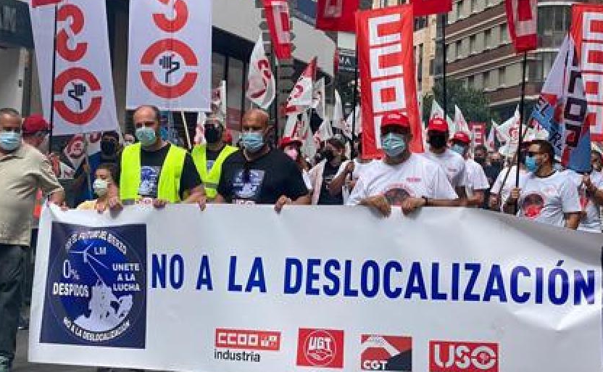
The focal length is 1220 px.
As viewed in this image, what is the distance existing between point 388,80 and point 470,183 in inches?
61.0

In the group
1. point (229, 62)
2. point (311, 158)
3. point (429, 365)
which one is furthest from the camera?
point (229, 62)

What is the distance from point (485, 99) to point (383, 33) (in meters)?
65.8

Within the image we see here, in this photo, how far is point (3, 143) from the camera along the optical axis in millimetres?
8686

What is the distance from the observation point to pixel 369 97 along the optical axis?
12.6 m

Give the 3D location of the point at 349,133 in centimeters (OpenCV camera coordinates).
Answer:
(93, -103, 2359)

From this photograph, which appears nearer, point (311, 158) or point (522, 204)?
point (522, 204)

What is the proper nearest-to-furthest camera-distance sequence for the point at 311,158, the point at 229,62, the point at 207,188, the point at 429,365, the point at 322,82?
the point at 429,365, the point at 207,188, the point at 311,158, the point at 322,82, the point at 229,62

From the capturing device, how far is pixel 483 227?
23.3 ft

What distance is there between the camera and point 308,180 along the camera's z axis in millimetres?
15115

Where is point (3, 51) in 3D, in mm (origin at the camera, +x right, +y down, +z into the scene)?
(-5076, -2290, 20955)

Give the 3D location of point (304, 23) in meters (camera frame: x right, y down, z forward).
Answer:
(0.07, -4.63, 34.73)

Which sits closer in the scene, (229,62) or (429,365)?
(429,365)

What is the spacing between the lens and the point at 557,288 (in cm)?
693

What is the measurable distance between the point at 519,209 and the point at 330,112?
34.1 m

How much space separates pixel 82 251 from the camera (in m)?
8.19

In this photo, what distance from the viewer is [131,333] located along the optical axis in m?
7.87

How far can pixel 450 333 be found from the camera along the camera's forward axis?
23.1 ft

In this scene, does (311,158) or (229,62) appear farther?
(229,62)

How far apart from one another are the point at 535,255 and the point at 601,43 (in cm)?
909

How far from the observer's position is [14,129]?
28.5 feet

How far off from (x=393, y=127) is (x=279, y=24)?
7721mm

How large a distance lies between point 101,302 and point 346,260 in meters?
1.75
